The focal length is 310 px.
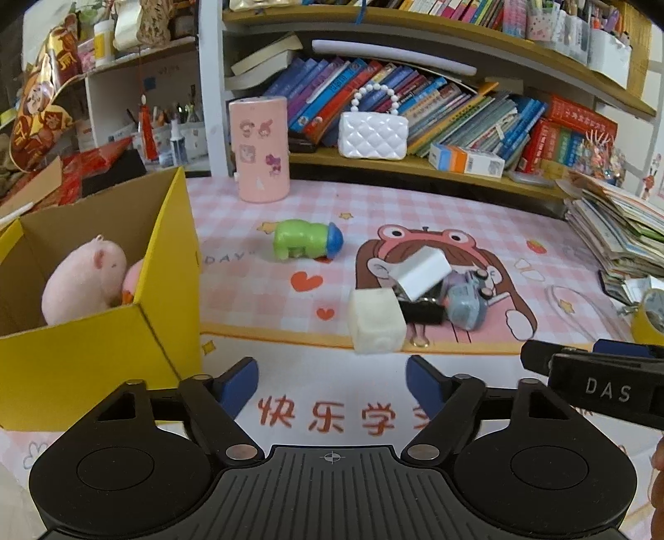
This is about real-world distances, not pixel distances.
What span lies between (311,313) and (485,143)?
513 millimetres

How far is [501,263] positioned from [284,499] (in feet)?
1.309

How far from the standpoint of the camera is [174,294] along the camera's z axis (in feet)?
0.629

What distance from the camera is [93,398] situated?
0.151 meters

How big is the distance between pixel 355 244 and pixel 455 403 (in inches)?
12.34

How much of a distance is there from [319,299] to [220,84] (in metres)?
0.438

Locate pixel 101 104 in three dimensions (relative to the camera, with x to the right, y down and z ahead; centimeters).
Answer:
(-61.1, -47.6, 53.6)

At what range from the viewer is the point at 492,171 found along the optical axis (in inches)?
20.34

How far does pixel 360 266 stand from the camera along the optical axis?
34.8 centimetres

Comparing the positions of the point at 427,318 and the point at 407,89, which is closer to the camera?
the point at 427,318

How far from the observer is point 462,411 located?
7.5 cm

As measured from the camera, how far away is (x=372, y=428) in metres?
0.203

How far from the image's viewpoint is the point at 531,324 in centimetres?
28.5

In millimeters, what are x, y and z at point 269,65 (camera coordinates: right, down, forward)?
(-118, -398, 448)

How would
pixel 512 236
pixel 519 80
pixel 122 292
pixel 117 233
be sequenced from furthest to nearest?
pixel 519 80, pixel 512 236, pixel 117 233, pixel 122 292

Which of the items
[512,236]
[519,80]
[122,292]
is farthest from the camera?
[519,80]

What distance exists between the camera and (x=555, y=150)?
1.779 ft

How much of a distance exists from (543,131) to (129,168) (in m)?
0.895

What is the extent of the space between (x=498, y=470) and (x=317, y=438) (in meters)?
0.168

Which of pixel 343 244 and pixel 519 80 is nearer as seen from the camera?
pixel 343 244

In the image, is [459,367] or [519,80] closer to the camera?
[459,367]

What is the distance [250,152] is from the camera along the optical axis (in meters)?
0.411

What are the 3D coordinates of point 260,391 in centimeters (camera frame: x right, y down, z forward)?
(-5.6, 8.0, 22.3)
